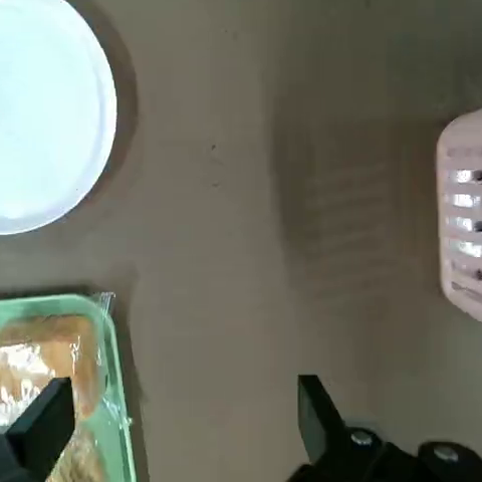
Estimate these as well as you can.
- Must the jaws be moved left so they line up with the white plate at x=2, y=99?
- Yes.
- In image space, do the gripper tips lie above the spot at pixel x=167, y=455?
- Yes.
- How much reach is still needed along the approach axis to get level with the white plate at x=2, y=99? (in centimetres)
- 15.2 cm forward.
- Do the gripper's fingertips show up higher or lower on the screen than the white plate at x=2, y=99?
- Lower.
